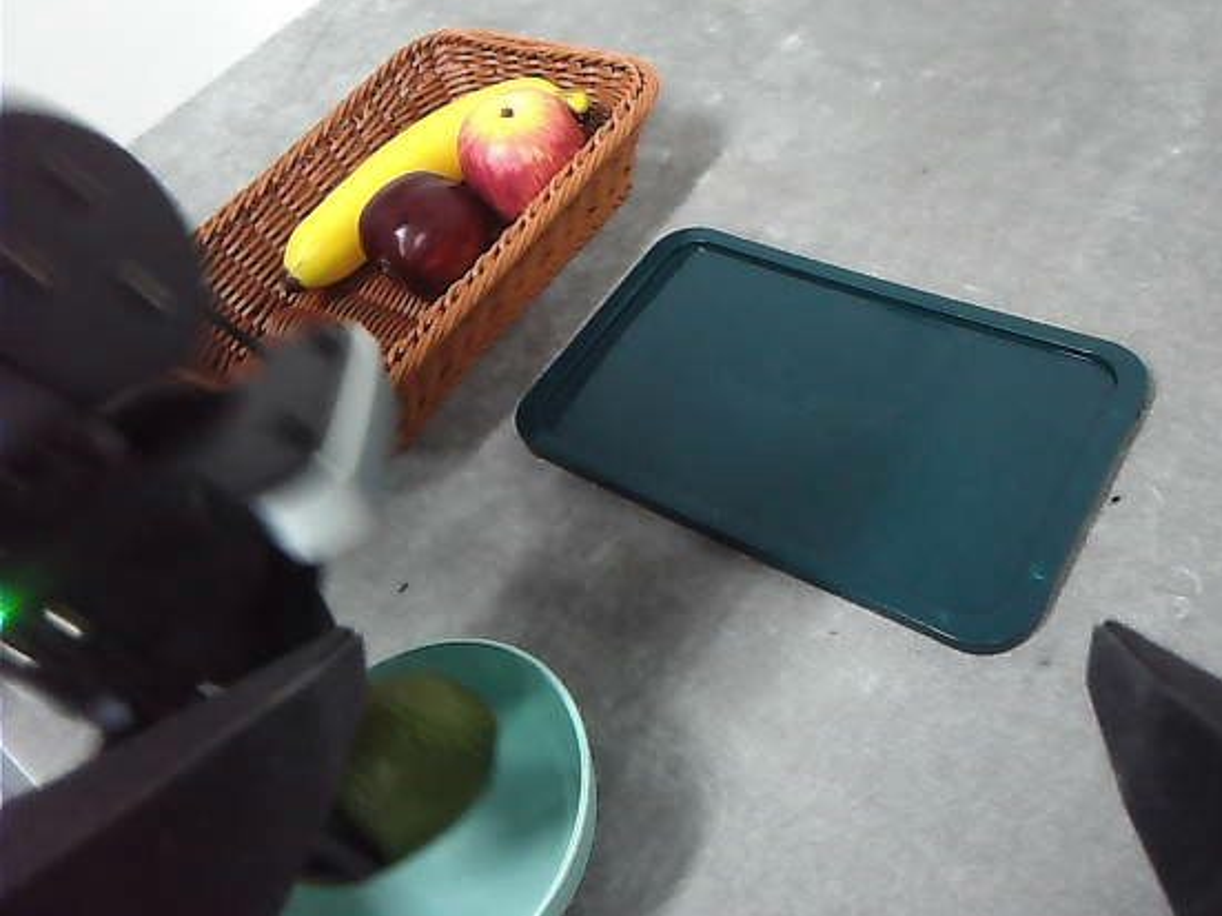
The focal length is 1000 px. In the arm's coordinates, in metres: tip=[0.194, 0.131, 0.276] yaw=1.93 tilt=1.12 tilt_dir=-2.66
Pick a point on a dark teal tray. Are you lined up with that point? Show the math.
Dark teal tray: pixel (903, 446)
Spot straight below the gripper: below the image
Error right in the image: about 0.022 m
Error up in the image: about 0.228 m
Image right, in the arm's axes = (cos(yaw), sin(yaw)) = (cos(1.93), sin(1.93)) = (-0.352, 0.936)
Image up, in the arm's axes = (-sin(yaw), cos(yaw)) = (-0.936, -0.352)
Move = error right * image right + error up * image up = 0.022 * (-0.352, 0.936) + 0.228 * (-0.936, -0.352) = (-0.221, -0.060) m
New position = tip + move = (0.194, 0.131) + (-0.221, -0.060) = (-0.027, 0.071) m
Distance to move = sqrt((-0.221)^2 + (-0.060)^2) = 0.229 m
Lined up (within 0.02 m)? 0.229 >= 0.02, so no
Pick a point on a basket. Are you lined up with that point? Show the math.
Basket: pixel (431, 340)
Spot straight below the gripper: below the image
Error right in the image: about -0.184 m
Error up in the image: about 0.275 m
Image right, in the arm's axes = (cos(yaw), sin(yaw)) = (cos(1.93), sin(1.93)) = (-0.352, 0.936)
Image up, in the arm's axes = (-sin(yaw), cos(yaw)) = (-0.936, -0.352)
Move = error right * image right + error up * image up = -0.184 * (-0.352, 0.936) + 0.275 * (-0.936, -0.352) = (-0.193, -0.269) m
New position = tip + move = (0.194, 0.131) + (-0.193, -0.269) = (0.001, -0.138) m
Distance to move = sqrt((-0.193)^2 + (-0.269)^2) = 0.331 m
Lined up (within 0.02 m)? 0.331 >= 0.02, so no
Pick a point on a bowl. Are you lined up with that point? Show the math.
Bowl: pixel (491, 886)
Spot straight below the gripper: below the image
Error right in the image: about -0.147 m
Error up in the image: about 0.055 m
Image right, in the arm's axes = (cos(yaw), sin(yaw)) = (cos(1.93), sin(1.93)) = (-0.352, 0.936)
Image up, in the arm's axes = (-sin(yaw), cos(yaw)) = (-0.936, -0.352)
Move = error right * image right + error up * image up = -0.147 * (-0.352, 0.936) + 0.055 * (-0.936, -0.352) = (0.000, -0.157) m
New position = tip + move = (0.194, 0.131) + (0.000, -0.157) = (0.194, -0.026) m
Distance to move = sqrt(0.000^2 + (-0.157)^2) = 0.157 m
Lined up (within 0.02 m)? 0.157 >= 0.02, so no
